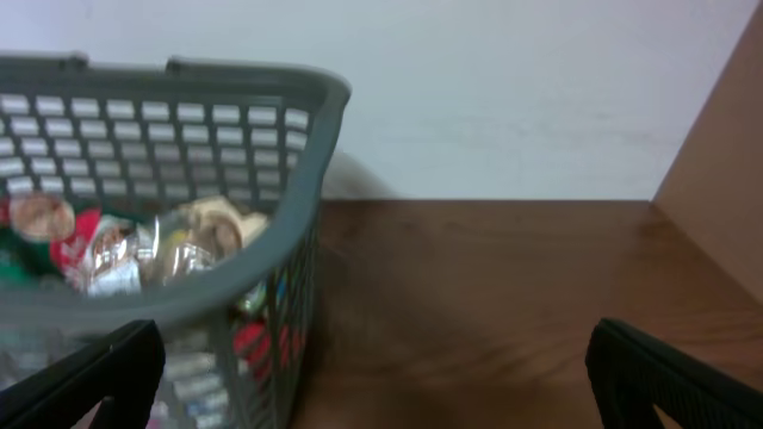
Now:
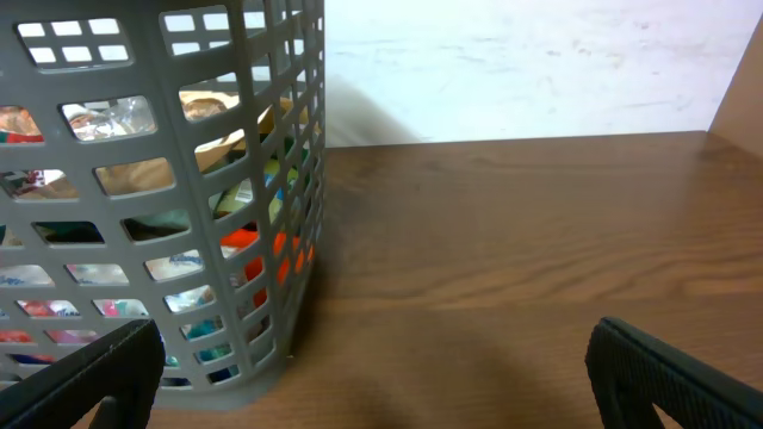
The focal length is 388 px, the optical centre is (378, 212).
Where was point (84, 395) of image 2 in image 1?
on the gripper
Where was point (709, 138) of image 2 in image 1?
[651, 210]
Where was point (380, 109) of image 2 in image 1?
[367, 170]
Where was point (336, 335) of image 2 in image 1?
[323, 410]
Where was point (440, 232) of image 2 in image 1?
[413, 306]
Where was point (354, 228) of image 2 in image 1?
[339, 297]
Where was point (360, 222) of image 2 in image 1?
[345, 290]
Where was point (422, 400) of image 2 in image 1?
out of view
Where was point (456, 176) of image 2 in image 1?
[430, 242]
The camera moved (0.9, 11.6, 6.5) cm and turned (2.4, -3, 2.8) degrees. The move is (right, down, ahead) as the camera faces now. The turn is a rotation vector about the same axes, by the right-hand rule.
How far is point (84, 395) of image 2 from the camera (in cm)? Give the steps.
In image 1: it moves with the camera, so can't triangulate
Estimated depth ≈ 6.9 cm
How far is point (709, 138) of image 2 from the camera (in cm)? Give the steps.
In image 1: (651, 210)
Lens distortion: small
Corrected for the turn = (651, 210) rotated by (-2.4, 3, -2.8) degrees = (682, 212)
Shift in y = 212 − 138 = 74 px
Pixels from centre = 212 − 212 = 0 px
Depth = (focal length × move down − pixels from centre × move ahead) ÷ shift = (388 × 11.6 − 0 × 6.5) ÷ 74 = (4500.8 − 0) ÷ 74 = 4500.8 ÷ 74 = 60.8 cm
